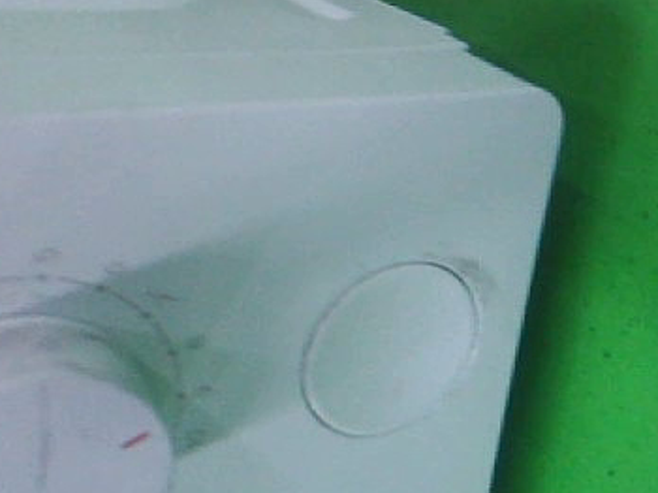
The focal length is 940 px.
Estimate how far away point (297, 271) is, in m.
0.147
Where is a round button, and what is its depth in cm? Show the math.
Location: (391, 349)
Opposite edges: (318, 422), (463, 277)
Apparent span = sqrt((463 - 318)^2 + (422 - 277)^2) = 205 px
Actual span: about 3.6 cm
Distance from the camera = focal length * actual span / apparent span = 940 * 3.6 / 205 = 16.5 cm
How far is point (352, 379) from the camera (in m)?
0.162
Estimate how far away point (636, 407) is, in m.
0.171
